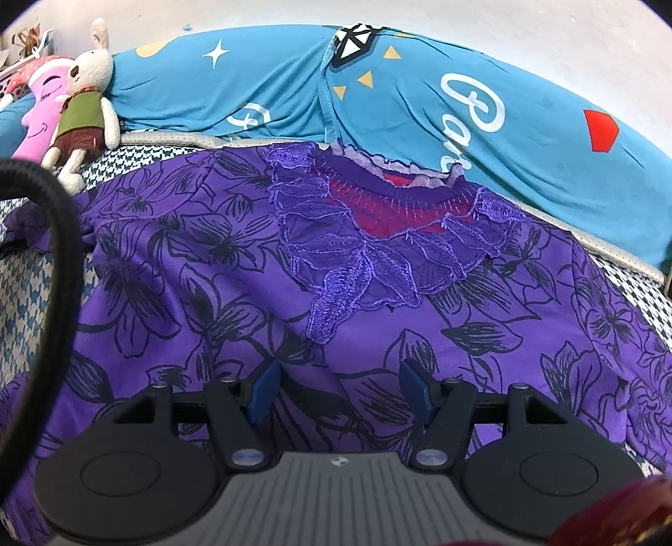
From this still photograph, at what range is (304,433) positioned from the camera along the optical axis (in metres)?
0.156

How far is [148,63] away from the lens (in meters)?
0.358

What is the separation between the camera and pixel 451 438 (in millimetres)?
62

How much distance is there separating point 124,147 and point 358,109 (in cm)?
38.7

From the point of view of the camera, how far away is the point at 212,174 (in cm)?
29.8

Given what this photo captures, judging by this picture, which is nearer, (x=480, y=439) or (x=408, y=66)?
(x=480, y=439)

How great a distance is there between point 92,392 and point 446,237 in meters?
0.297

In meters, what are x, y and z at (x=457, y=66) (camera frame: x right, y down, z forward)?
(0.137, -0.260, 0.273)

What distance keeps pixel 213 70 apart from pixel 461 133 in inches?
13.92

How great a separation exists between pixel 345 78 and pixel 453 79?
0.422ft

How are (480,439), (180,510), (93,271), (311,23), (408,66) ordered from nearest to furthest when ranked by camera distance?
(180,510)
(480,439)
(93,271)
(408,66)
(311,23)

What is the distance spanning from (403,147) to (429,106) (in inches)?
2.37

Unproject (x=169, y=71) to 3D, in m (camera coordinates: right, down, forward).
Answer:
(-0.273, -0.357, 0.359)

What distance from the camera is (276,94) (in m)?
0.344

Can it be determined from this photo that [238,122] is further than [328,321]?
Yes

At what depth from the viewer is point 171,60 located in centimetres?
35.0

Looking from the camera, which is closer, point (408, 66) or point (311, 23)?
point (408, 66)

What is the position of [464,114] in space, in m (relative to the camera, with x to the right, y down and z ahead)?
(0.145, -0.204, 0.296)

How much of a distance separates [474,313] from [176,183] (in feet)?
1.029

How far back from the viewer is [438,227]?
268 millimetres

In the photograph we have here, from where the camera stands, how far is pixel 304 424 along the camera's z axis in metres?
0.157

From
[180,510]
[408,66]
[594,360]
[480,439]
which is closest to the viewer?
[180,510]

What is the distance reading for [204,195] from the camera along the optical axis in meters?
0.287
